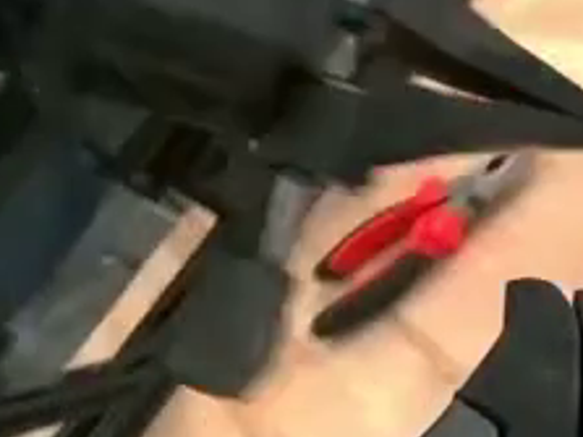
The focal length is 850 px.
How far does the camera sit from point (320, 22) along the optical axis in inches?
7.94

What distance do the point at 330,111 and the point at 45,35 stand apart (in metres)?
0.067

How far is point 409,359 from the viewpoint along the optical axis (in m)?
0.416

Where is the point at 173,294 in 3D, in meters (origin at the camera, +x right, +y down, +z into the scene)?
(-0.076, 0.051, 0.624)

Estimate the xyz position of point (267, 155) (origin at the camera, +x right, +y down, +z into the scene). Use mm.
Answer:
(-5, -15, 216)

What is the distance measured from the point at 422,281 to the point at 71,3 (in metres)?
0.278

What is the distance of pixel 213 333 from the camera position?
21.5cm

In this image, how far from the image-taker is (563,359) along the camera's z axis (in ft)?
0.263

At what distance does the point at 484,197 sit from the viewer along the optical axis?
423 mm

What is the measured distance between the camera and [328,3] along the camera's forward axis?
0.659ft

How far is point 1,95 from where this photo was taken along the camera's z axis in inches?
36.53

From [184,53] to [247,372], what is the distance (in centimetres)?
8.0

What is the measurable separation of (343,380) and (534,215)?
0.132 m

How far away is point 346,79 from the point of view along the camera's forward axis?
211 mm

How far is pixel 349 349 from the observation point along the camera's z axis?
1.514 ft

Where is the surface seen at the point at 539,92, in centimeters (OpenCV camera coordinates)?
(6.5, -3.3, 21.6)
